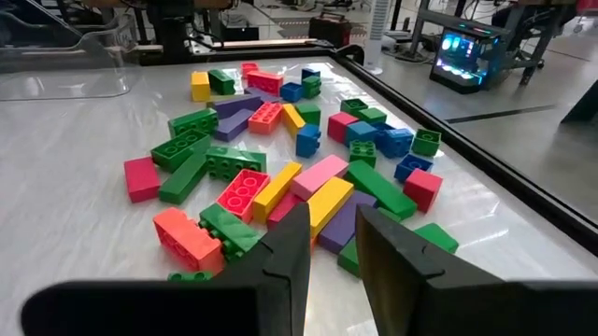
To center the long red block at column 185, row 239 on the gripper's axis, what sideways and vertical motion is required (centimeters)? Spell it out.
Ten centimetres to the left, eight centimetres down
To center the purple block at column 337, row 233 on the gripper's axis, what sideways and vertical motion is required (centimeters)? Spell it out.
Two centimetres to the right, nine centimetres down
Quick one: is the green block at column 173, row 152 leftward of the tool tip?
Yes
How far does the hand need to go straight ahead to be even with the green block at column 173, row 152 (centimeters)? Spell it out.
Twenty-three centimetres
